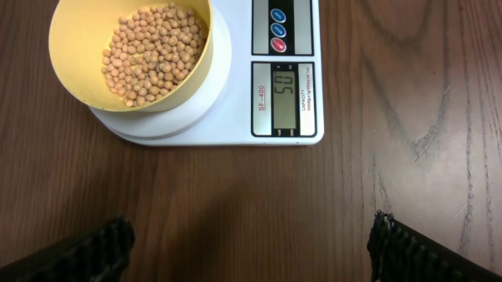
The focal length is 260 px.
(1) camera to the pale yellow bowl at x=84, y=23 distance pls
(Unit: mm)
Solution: 195 mm
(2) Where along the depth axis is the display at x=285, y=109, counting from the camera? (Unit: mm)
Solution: 215 mm
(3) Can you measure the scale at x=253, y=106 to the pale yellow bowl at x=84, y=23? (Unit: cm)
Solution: 14.6 cm
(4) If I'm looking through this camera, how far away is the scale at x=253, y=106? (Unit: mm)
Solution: 216 mm
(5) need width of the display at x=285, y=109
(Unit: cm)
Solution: 1.9 cm
